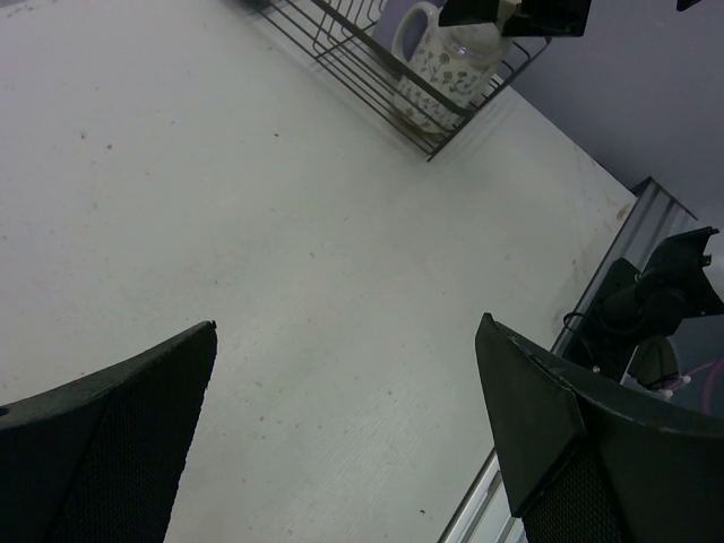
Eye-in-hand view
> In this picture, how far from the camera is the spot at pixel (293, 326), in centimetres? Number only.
42.8
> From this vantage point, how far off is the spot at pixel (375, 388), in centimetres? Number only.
42.8
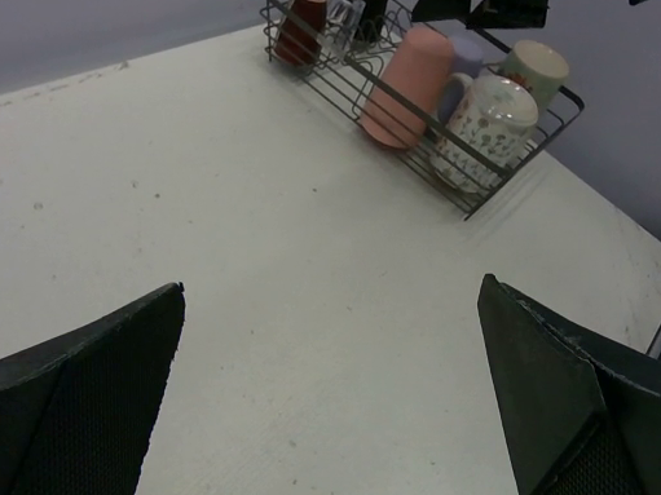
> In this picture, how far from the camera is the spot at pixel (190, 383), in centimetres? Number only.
43.0
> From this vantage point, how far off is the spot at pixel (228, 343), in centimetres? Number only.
45.9
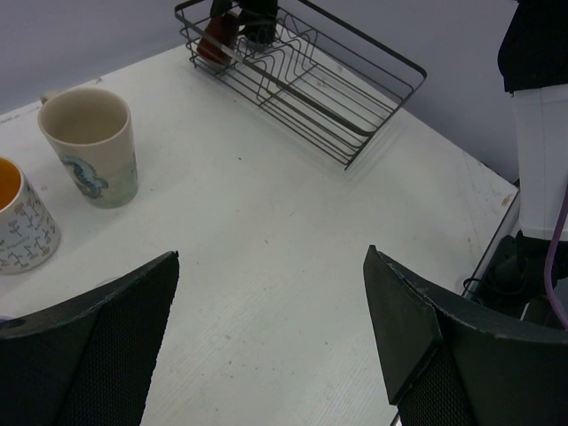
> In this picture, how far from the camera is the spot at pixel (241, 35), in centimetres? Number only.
64.0
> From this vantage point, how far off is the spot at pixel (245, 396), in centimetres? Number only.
39.4
